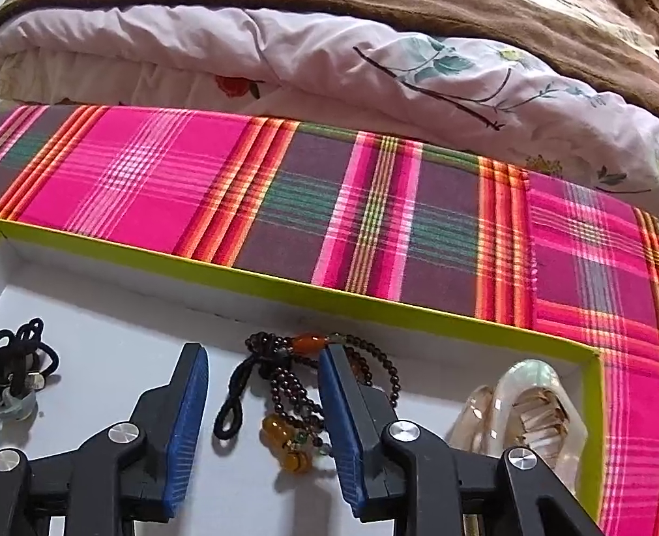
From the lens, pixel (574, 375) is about 5 inches away.
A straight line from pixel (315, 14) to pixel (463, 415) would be 20 inches long.
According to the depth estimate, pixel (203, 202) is 8 inches from the camera.
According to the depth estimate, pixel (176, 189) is 8 inches from the camera.
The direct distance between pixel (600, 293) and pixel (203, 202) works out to 9 inches.
